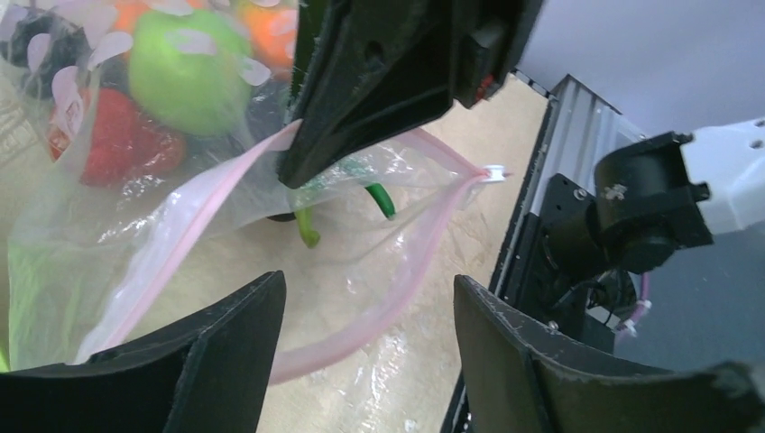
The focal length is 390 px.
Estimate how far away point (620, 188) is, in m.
0.291
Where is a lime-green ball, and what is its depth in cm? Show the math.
Location: (189, 89)
Edge pixels: (128, 70), (238, 73)
Span in pixels = sqrt((238 - 128)**2 + (73 - 70)**2) = 110 px
Physical span ~ 6.0 cm
Depth = focal length * physical span / span in pixels = 390 * 6.0 / 110 = 21.3 cm
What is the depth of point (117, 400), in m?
0.055
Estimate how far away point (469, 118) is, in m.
0.451
